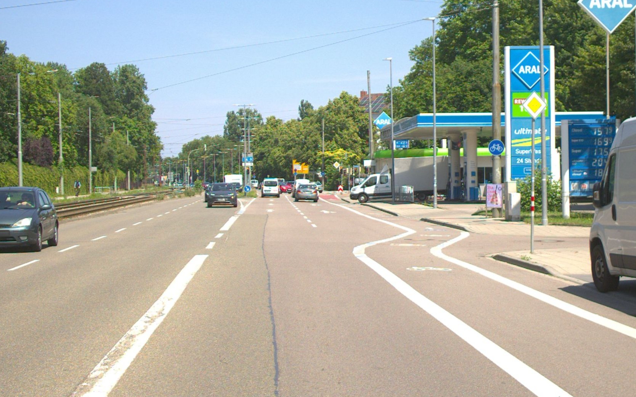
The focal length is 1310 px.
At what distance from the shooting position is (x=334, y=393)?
9.31m

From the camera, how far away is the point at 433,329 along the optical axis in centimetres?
1341

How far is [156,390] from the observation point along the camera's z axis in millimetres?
9401

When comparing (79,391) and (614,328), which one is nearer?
(79,391)

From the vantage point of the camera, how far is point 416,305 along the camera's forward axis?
15905mm

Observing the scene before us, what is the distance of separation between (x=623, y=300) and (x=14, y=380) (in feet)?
31.0

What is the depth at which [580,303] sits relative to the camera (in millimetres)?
16362

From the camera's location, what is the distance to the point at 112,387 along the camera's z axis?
952 cm

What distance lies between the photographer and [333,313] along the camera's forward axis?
1484 cm

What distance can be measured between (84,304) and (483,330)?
531 centimetres

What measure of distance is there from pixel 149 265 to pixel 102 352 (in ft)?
37.6

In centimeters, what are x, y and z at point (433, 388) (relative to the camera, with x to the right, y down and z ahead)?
(83, 136, 945)

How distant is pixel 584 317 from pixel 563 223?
26.9m

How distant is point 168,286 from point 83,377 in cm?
827

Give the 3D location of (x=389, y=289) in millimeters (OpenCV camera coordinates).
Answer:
(989, 1247, 18141)

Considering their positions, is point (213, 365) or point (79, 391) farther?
point (213, 365)

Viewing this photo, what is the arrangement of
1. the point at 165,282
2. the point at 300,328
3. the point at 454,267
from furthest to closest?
the point at 454,267 → the point at 165,282 → the point at 300,328

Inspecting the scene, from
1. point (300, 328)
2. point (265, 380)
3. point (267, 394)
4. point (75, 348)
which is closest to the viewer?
point (267, 394)

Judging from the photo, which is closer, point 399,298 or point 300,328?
point 300,328

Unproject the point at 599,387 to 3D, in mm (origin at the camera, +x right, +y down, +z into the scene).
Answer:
(2086, 1394, 9718)

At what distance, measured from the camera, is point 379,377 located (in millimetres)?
10077

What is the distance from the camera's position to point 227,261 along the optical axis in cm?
2344

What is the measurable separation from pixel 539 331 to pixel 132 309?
4.84m
